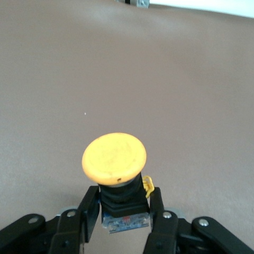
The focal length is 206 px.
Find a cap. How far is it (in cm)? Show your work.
Position in the image: (114, 157)
Edges: (82, 169), (144, 148)
Span in pixels = √((144 − 82)² + (169 − 148)²) = 65 px
Actual span ≈ 3.8 cm
Distance = focal length × actual span ÷ span in pixels = 206 × 3.8 ÷ 65 = 12.0 cm
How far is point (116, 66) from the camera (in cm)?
35.4
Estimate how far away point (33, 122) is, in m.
0.30
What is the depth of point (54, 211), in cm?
25.8
